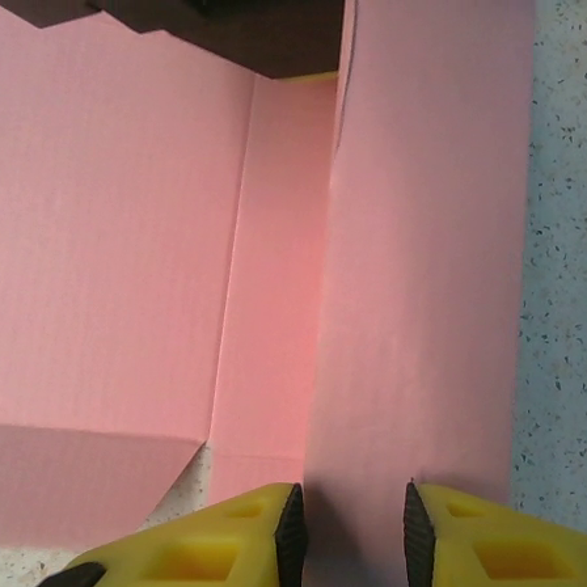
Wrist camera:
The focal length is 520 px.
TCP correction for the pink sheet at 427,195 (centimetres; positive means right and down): +1.5, -4.8
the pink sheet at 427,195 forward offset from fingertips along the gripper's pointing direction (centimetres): 3.9
